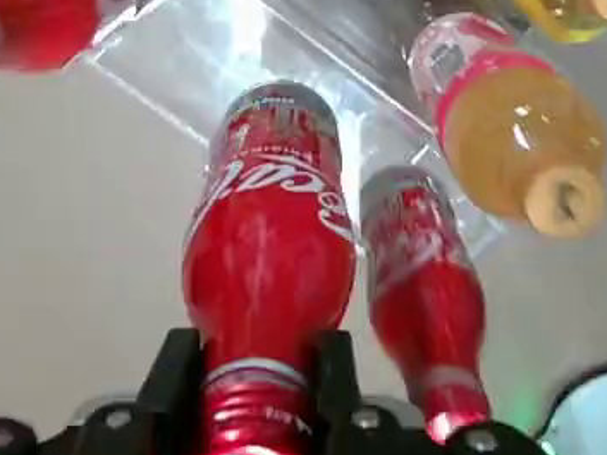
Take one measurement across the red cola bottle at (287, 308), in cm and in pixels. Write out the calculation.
Actual size ≈ 4.1 cm
Opposite edges: (186, 308), (346, 308)
Size in the image = 346 − 186 = 160 px
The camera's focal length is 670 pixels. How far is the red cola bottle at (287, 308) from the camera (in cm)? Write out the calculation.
Depth = focal length × actual size ÷ size in the image = 670 × 4.1 ÷ 160 = 17.2 cm
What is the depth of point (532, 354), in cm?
61.3
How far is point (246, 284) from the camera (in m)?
0.162
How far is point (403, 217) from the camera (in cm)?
33.0
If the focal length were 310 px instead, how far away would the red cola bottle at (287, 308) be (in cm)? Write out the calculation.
Depth = focal length × actual size ÷ size in the image = 310 × 4.1 ÷ 160 = 7.9 cm
